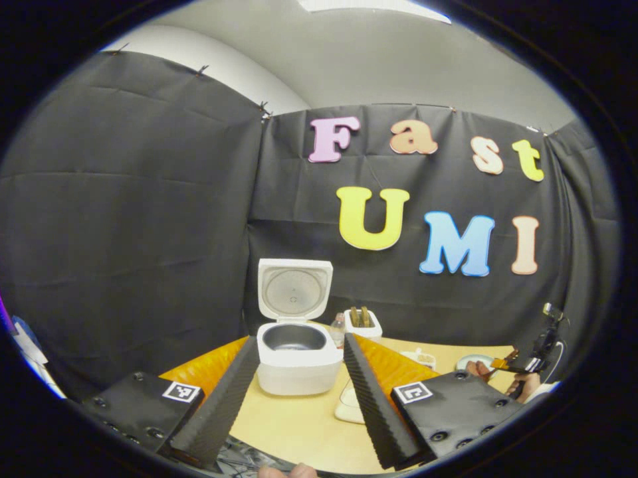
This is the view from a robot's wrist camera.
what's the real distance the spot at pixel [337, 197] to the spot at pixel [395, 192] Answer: 0.30 m
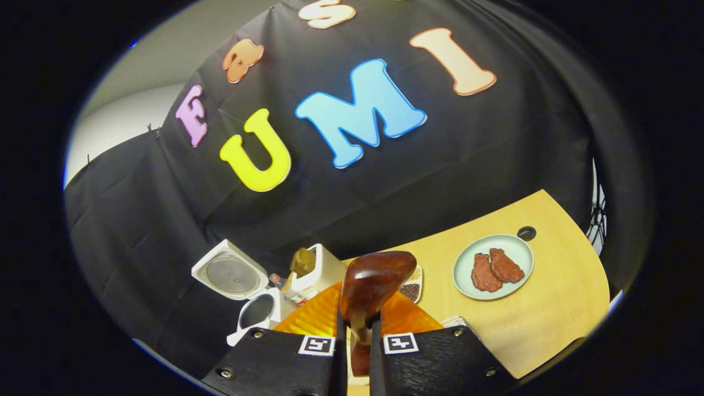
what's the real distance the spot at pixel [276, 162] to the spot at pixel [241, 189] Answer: 0.25 m
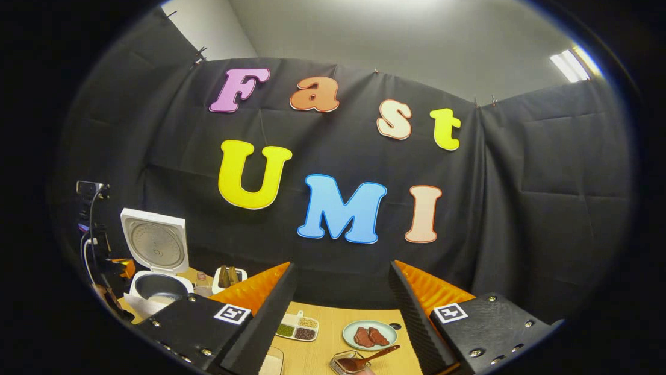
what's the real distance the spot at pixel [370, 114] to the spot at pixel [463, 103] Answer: 0.69 m
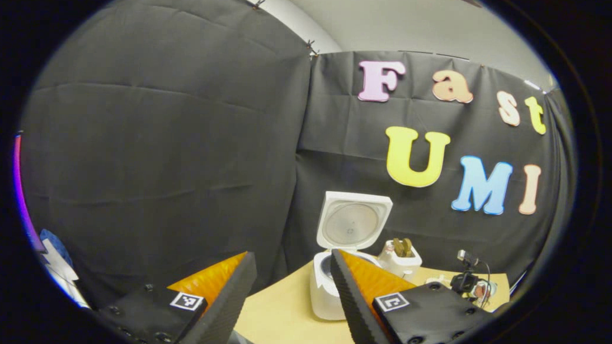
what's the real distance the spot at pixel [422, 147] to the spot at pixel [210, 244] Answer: 1.21 m
